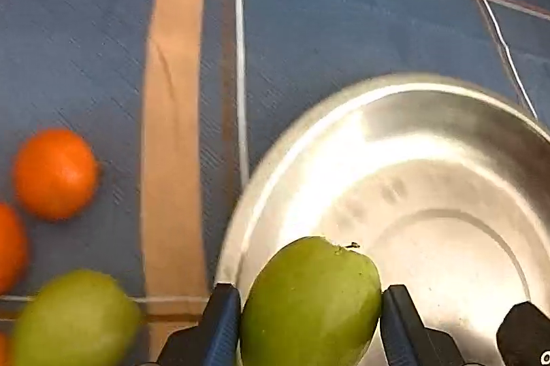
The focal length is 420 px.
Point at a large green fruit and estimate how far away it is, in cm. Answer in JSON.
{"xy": [311, 311], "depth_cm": 10.0}
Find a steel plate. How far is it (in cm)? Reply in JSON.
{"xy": [466, 204], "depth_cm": 21.0}
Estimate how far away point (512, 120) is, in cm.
20.5
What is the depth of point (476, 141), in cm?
21.3
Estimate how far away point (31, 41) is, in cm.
16.9
